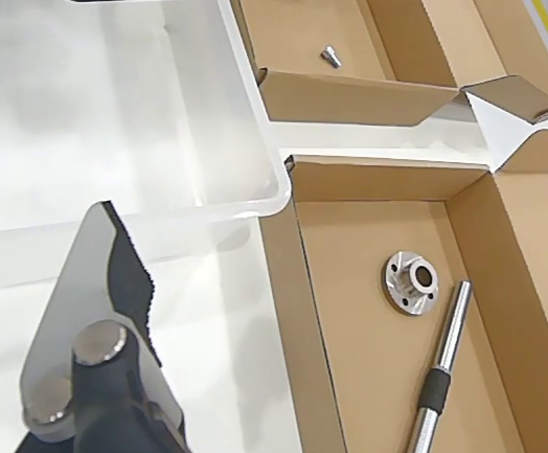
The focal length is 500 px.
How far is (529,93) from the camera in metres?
0.538

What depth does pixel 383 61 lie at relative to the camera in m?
0.529

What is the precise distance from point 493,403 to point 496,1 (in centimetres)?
50.7

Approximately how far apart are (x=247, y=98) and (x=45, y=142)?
13.3 centimetres

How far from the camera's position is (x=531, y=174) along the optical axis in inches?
17.35

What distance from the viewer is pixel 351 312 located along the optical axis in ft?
1.291

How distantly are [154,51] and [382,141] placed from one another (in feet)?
0.738

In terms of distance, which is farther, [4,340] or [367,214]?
[367,214]

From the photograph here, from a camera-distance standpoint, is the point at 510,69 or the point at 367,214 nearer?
the point at 367,214

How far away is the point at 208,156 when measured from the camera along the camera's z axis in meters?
0.390

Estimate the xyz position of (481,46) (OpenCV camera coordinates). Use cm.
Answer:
(26.0, -22.6, 59.6)

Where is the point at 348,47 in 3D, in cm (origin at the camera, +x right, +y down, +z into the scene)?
(7.1, -18.2, 50.8)

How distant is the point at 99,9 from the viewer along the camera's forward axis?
0.412 metres

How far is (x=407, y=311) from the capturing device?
1.339 feet

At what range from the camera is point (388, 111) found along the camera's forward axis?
1.588ft

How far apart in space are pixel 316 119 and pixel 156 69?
14.5 centimetres

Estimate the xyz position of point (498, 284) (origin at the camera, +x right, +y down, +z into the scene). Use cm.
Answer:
(18.7, 5.4, 41.7)

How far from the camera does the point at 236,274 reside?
0.371 m

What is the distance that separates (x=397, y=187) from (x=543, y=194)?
0.138 metres

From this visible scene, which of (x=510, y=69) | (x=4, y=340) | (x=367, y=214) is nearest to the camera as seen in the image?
(x=4, y=340)

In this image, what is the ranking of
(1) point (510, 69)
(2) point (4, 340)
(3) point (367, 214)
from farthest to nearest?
(1) point (510, 69)
(3) point (367, 214)
(2) point (4, 340)

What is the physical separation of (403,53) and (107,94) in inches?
11.62
